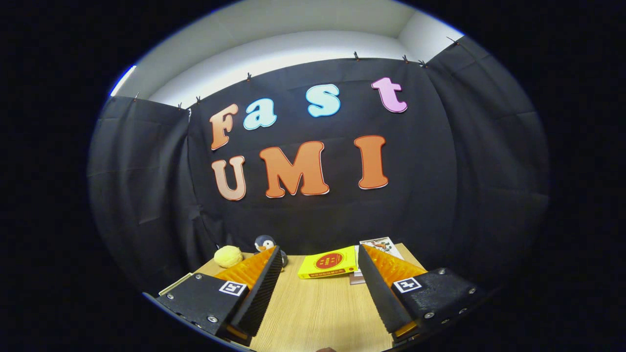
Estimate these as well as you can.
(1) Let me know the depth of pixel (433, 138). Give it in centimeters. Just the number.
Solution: 71.0
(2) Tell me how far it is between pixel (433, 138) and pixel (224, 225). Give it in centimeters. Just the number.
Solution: 156.7
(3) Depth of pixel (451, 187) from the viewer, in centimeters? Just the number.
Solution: 71.5
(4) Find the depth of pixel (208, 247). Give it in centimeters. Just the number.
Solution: 97.9
